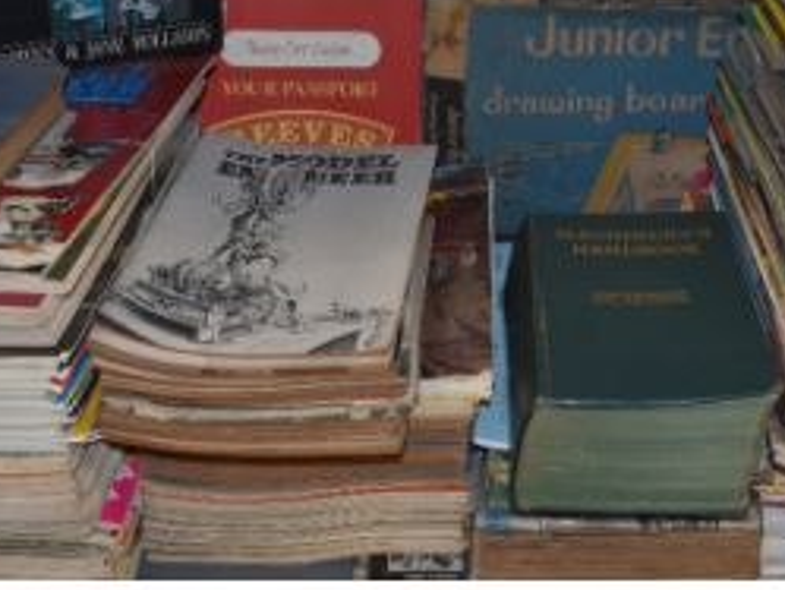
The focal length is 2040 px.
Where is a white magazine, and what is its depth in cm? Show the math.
Pixel: (275, 250)
Opposite edges: (102, 304), (420, 212)
Size in the image = sqrt((420 - 102)**2 + (304 - 212)**2) = 331 px
True size ~ 19.2 cm
Distance from the camera = focal length * true size / size in the image = 2040 * 19.2 / 331 = 118.3 cm
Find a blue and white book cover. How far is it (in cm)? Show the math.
Pixel: (578, 93)
Opposite edges: (471, 149), (732, 17)
Size in the image = sqrt((732 - 471)**2 + (149 - 17)**2) = 292 px
True size ~ 20.2 cm
Distance from the camera = focal length * true size / size in the image = 2040 * 20.2 / 292 = 141.1 cm
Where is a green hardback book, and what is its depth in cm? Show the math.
Pixel: (635, 367)
Opposite edges: (613, 216), (657, 512)
Size in the image = sqrt((657 - 613)**2 + (512 - 216)**2) = 299 px
True size ~ 16.9 cm
Distance from the camera = focal length * true size / size in the image = 2040 * 16.9 / 299 = 115.3 cm
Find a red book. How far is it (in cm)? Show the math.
Pixel: (319, 64)
Opposite edges: (215, 70), (420, 61)
Size in the image = sqrt((420 - 215)**2 + (70 - 61)**2) = 205 px
True size ~ 14.1 cm
Distance from the camera = focal length * true size / size in the image = 2040 * 14.1 / 205 = 140.3 cm
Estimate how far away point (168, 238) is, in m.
1.19
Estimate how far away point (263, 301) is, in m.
1.14
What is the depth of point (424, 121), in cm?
141.4
